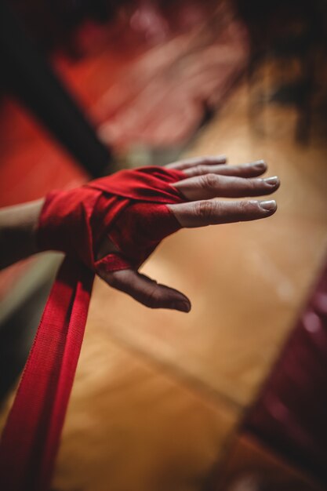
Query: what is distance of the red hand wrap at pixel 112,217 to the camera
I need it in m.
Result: approx. 0.264 m
